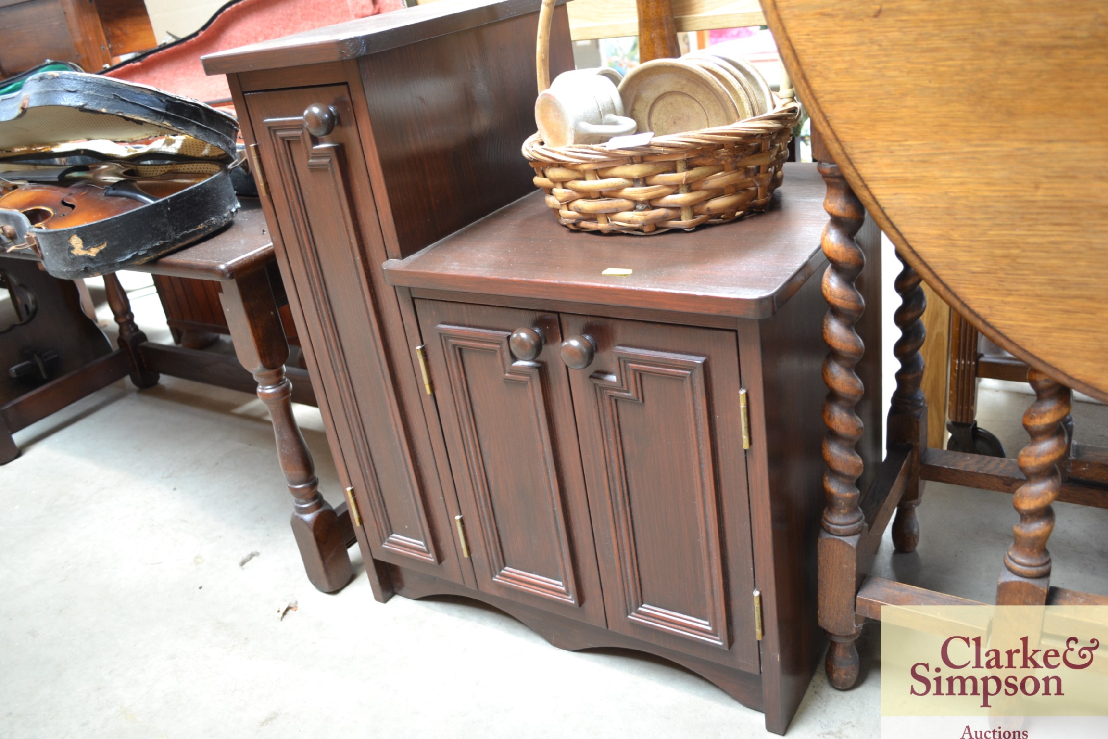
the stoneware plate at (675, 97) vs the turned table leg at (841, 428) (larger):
the turned table leg
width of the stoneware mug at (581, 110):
0.10 m
